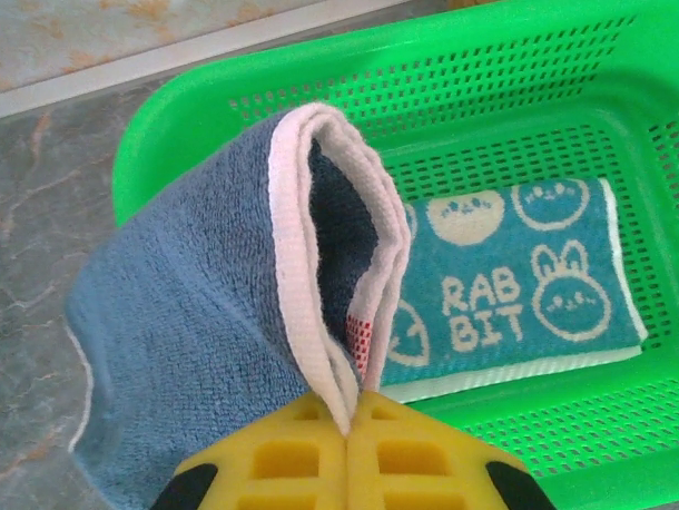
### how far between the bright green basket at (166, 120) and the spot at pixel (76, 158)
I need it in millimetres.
149 mm

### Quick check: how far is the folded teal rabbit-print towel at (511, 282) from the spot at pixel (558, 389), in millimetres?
80 mm

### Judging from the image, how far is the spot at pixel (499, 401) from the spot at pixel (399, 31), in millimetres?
240 mm

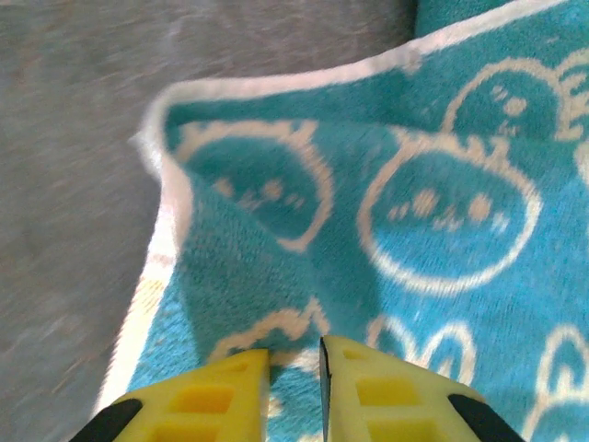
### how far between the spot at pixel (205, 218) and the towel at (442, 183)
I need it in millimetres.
68 mm

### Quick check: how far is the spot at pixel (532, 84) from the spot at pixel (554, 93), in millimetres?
9 mm

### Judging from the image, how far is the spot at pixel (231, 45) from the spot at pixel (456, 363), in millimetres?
130 mm

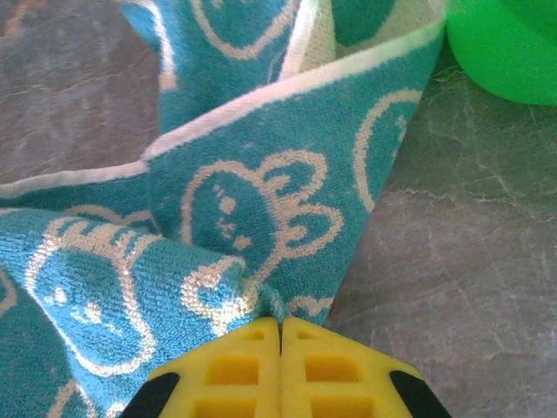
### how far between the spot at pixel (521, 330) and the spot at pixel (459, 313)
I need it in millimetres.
25 mm

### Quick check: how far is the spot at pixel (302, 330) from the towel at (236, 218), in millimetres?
57 mm

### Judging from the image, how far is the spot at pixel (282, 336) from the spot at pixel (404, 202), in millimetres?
90 mm

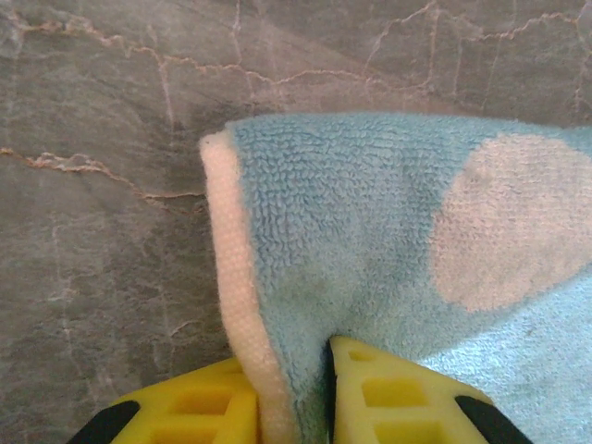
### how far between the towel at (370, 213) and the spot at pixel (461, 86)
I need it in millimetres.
42 mm

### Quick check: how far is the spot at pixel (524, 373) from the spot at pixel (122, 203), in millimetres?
117 mm

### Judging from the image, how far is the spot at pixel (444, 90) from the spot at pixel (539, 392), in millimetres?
91 mm

